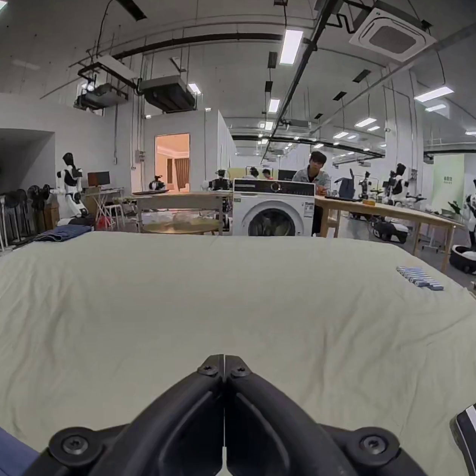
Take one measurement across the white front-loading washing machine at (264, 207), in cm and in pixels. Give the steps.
Physical size ~ 58.2 cm
Endpoints: (232, 206), (314, 209)
Size in the image = sqrt((314 - 232)**2 + (209 - 206)**2) = 82 px
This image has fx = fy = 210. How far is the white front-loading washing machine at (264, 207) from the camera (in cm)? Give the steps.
Distance = focal length * physical size / size in the image = 210 * 58.2 / 82 = 149.0 cm
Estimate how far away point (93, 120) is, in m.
4.304
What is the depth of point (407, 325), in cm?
34.2
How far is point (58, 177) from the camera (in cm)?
277.6
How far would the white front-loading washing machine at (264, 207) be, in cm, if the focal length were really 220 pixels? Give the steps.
Distance = focal length * physical size / size in the image = 220 * 58.2 / 82 = 156.1 cm
